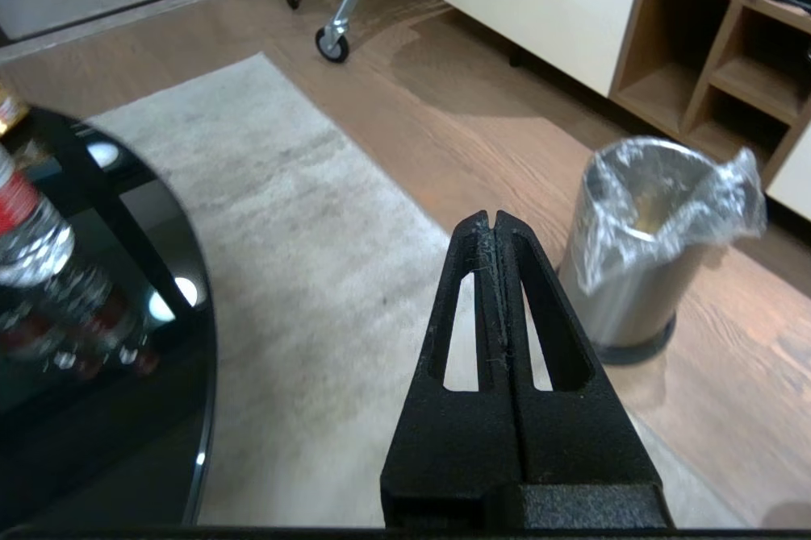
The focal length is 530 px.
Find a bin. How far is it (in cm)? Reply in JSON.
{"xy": [640, 258], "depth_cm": 59.5}
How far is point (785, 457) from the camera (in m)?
0.78
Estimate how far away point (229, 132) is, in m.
1.27
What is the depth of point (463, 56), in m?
1.50
